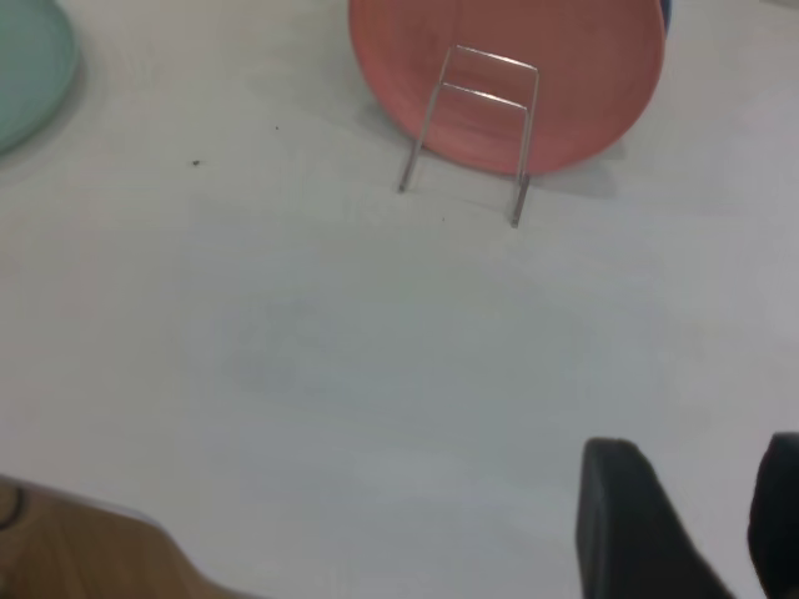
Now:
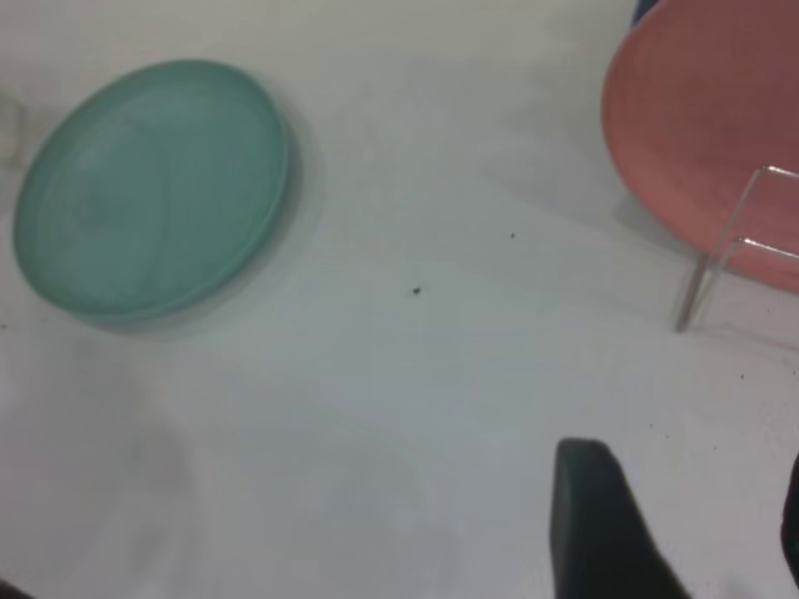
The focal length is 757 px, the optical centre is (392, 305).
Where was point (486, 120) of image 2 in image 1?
[252, 46]
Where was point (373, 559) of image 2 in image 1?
[159, 353]
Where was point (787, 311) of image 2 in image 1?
[470, 181]
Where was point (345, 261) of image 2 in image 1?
[128, 138]
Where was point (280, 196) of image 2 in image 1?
[66, 81]
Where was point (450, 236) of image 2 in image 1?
[223, 124]
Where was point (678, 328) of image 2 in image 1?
[399, 190]
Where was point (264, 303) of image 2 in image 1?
[48, 167]
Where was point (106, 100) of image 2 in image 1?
out of view
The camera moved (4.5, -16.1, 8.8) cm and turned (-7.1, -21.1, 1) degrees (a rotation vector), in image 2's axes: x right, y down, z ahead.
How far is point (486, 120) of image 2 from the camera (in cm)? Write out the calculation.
In image 1: (252, 46)
Lens distortion: small
With the camera's turn undone = (252, 46) rotated by (7.1, 21.1, -1) degrees = (529, -64)
Shift in y = -64 - 120 = -184 px
Pixels from centre = -64 - 305 = -369 px
Depth = (focal length · move down - pixels from centre · move ahead) / shift = (757 · (-16.1) - (-369) · 8.8) / (-184) = (-12187.7 - (-3247.2)) / (-184) = -8940.5 / (-184) = 48.6 cm
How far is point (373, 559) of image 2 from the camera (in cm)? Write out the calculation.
In image 1: (159, 353)
Lens distortion: small
With the camera's turn undone = (159, 353) rotated by (7.1, 21.1, -1) degrees = (445, 259)
Shift in y = 259 - 559 = -300 px
Pixels from centre = 259 - 305 = -46 px
Depth = (focal length · move down - pixels from centre · move ahead) / shift = (757 · (-16.1) - (-46) · 8.8) / (-300) = (-12187.7 - (-404.8)) / (-300) = -11782.9 / (-300) = 39.3 cm
